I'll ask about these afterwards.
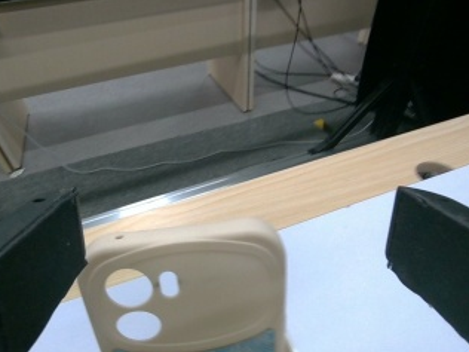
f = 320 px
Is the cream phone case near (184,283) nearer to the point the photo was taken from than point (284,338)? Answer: Yes
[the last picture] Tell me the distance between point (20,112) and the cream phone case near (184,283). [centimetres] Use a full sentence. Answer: The direct distance between point (20,112) and the cream phone case near (184,283) works out to 192.6 cm.
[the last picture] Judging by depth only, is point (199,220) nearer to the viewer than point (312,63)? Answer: Yes
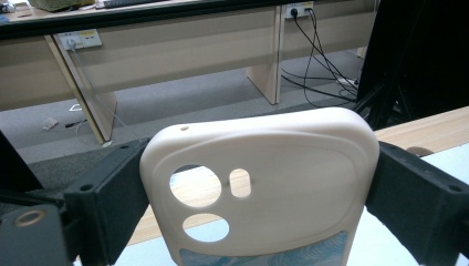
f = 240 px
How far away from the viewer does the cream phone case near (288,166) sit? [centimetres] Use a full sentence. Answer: In this image, the depth of the cream phone case near (288,166) is roughly 8.0 cm.
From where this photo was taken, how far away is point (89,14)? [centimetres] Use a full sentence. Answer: The range from the camera to point (89,14) is 76.1 cm.
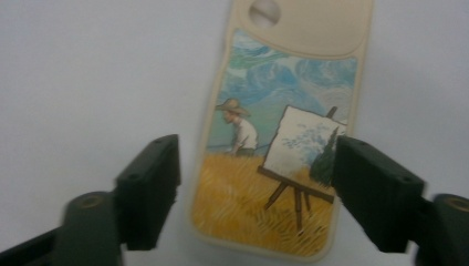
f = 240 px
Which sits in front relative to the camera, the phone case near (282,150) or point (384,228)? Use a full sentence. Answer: Comparing the phone case near (282,150) and point (384,228), the smaller distance from the camera belongs to point (384,228).
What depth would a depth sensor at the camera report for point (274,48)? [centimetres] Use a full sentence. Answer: Seen from the camera, point (274,48) lies at a depth of 13.7 cm.
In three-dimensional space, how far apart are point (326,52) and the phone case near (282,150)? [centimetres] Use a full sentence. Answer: Point (326,52) and the phone case near (282,150) are 6.3 cm apart.
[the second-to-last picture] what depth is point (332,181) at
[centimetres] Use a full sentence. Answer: In camera coordinates, point (332,181) has a depth of 8.3 cm.
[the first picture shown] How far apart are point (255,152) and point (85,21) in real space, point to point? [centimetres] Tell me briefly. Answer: Straight-line distance, point (255,152) to point (85,21): 89.2 cm.
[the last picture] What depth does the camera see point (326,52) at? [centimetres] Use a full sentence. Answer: The estimated depth of point (326,52) from the camera is 13.8 cm.
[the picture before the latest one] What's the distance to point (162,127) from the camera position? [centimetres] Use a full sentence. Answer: Relative to the camera, point (162,127) sits at a depth of 165.3 cm.
